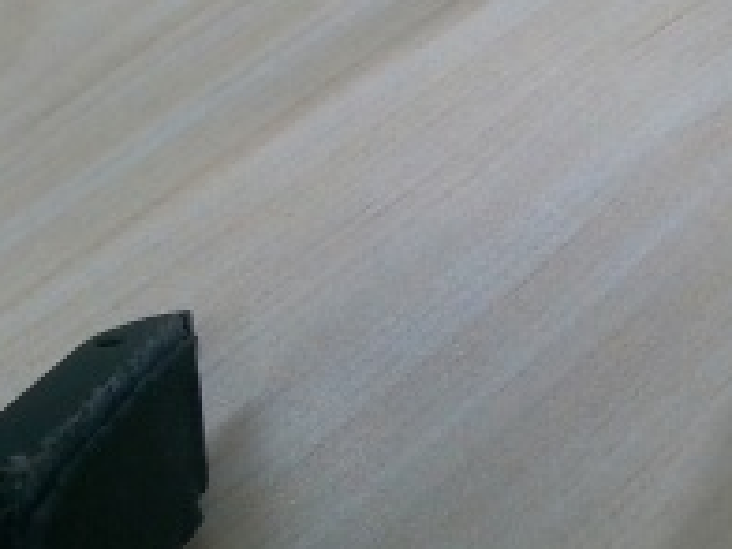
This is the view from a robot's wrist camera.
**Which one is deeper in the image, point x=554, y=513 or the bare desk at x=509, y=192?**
The bare desk at x=509, y=192

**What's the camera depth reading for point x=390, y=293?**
12.6 centimetres

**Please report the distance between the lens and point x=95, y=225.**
13.9 centimetres

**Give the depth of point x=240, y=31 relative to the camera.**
15.6 centimetres

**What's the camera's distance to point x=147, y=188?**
14.1 centimetres

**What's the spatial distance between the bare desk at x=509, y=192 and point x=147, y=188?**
6.1 centimetres

